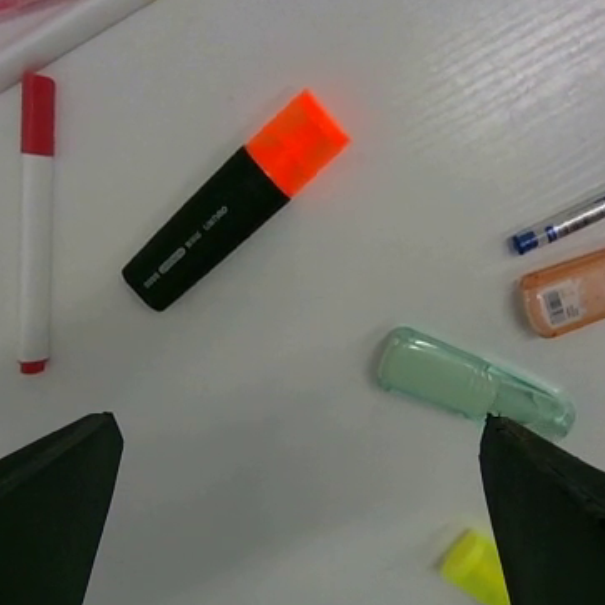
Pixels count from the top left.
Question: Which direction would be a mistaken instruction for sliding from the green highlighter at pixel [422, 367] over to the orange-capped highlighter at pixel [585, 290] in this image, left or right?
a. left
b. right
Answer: a

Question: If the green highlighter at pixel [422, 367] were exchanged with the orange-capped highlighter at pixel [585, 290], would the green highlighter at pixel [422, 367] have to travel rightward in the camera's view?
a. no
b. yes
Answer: b

